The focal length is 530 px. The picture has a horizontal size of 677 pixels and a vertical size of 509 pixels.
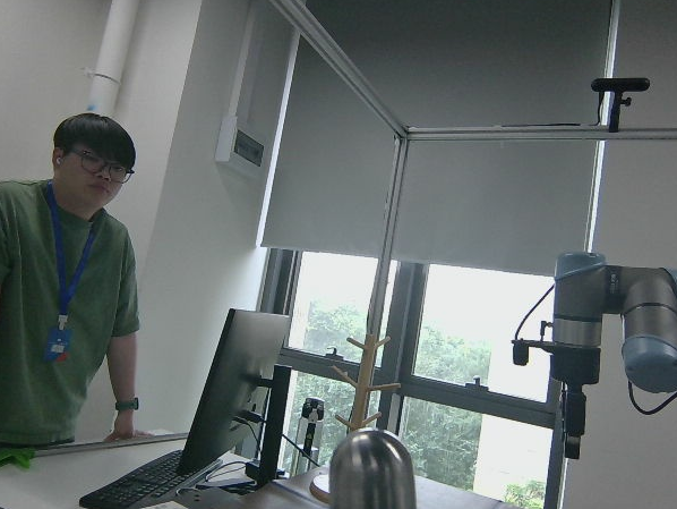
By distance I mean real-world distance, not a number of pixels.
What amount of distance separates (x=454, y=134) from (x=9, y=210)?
3.787 ft

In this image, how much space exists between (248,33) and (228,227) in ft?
3.462

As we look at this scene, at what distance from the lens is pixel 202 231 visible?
2712mm

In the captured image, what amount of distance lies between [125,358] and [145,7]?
1930mm

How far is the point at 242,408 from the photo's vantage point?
1191 mm

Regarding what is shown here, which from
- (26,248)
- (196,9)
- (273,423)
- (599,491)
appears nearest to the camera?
(273,423)

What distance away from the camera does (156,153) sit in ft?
8.130

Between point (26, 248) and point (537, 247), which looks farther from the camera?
point (537, 247)

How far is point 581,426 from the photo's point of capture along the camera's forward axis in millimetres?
775

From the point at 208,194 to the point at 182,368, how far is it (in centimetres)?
90.4

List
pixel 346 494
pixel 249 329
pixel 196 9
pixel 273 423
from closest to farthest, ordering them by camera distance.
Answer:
1. pixel 346 494
2. pixel 249 329
3. pixel 273 423
4. pixel 196 9

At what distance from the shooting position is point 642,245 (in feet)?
7.444

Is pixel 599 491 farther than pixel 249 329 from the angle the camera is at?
Yes

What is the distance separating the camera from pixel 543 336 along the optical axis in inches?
36.03

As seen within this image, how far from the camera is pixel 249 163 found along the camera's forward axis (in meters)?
2.965

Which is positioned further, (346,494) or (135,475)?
(135,475)

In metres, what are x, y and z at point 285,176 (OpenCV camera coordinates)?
(-0.319, -0.474, 3.201)

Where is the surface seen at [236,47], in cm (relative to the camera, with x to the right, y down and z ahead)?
(-54.4, -110.1, 281.1)

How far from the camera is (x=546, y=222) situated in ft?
8.296

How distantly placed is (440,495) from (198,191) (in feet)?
6.342

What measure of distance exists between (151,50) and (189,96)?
32.7 centimetres

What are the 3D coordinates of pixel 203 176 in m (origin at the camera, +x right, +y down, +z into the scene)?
(-0.687, -0.397, 2.680)

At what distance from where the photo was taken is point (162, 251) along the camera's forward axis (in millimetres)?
2469
